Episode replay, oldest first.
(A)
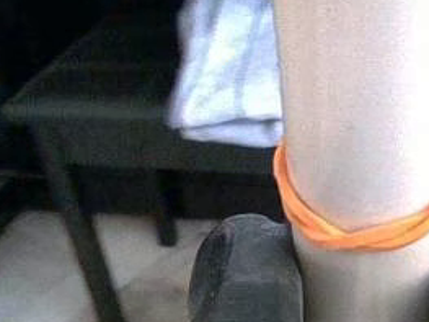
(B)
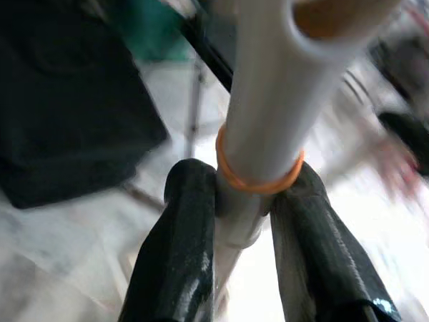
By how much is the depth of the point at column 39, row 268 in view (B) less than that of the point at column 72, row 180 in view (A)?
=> 23.9 cm
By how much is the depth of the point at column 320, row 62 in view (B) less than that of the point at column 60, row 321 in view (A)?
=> 105.7 cm
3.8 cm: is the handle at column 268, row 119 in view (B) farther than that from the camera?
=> yes
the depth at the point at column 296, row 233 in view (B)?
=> 6.5 cm
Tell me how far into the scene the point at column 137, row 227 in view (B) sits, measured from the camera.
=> 82.1 cm
